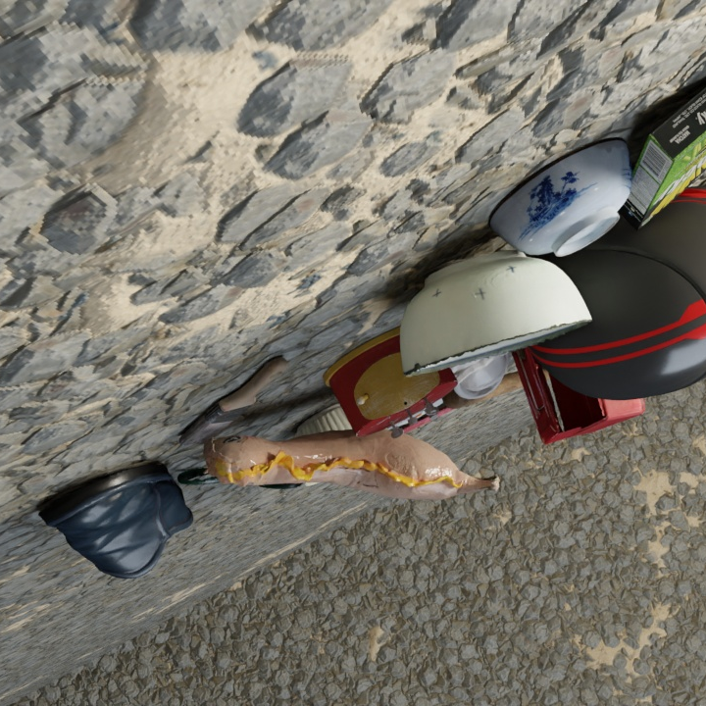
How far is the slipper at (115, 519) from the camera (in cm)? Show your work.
Opposite edges: (65, 489), (151, 568)
Real size parallel to the image plane ≈ 11.4 cm
Size in the image = √((151 − 65)² + (568 − 489)²) = 117 px
Focal length ≈ 900 px
Distance from the camera = focal length × real size ÷ size in the image = 900 × 11.4 ÷ 117 = 87.7 cm
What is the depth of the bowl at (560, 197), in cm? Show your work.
Opposite edges: (492, 229), (628, 148)
Real size parallel to the image plane ≈ 11.6 cm
Size in the image = √((628 − 492)² + (229 − 148)²) = 158 px
Distance from the camera = focal length × real size ÷ size in the image = 900 × 11.6 ÷ 158 = 66.1 cm
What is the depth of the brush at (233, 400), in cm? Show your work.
Opposite edges: (181, 445), (287, 361)
Real size parallel to the image plane ≈ 11.5 cm
Size in the image = √((287 − 181)² + (445 − 361)²) = 135 px
Distance from the camera = focal length × real size ÷ size in the image = 900 × 11.5 ÷ 135 = 76.7 cm
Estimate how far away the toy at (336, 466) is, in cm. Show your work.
Opposite edges: (204, 453), (496, 477)
Real size parallel to the image plane ≈ 28.3 cm
Size in the image = √((496 − 204)² + (477 − 453)²) = 293 px
Distance from the camera = focal length × real size ÷ size in the image = 900 × 28.3 ÷ 293 = 86.9 cm
